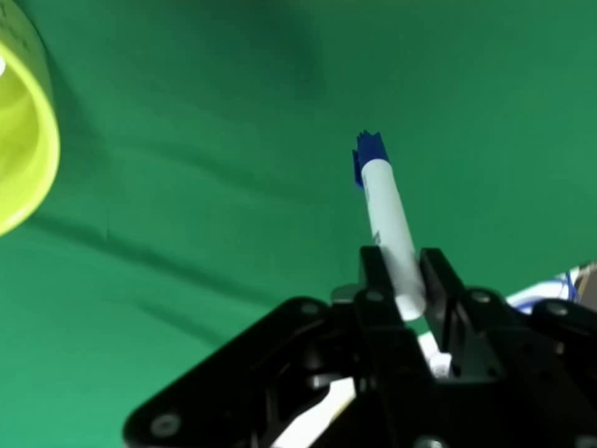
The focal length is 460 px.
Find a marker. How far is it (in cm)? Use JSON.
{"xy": [392, 240], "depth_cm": 17.1}
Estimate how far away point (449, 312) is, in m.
0.138
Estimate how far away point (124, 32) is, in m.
0.237
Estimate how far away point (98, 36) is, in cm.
23.2
